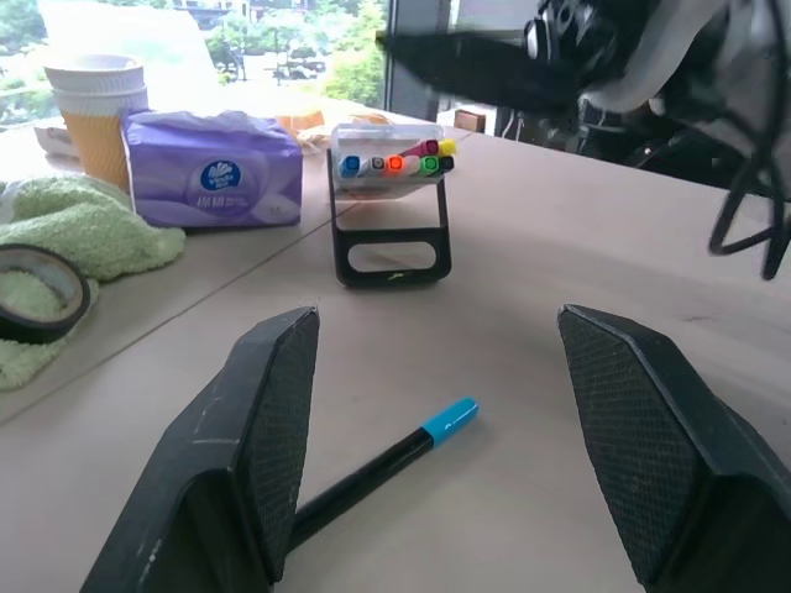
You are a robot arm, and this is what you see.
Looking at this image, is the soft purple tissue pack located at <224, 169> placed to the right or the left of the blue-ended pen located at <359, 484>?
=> left
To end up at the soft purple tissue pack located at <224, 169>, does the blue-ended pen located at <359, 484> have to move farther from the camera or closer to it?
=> farther
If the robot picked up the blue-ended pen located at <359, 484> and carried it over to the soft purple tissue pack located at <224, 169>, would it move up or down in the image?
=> up
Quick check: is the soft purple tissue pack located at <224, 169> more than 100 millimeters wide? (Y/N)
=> N
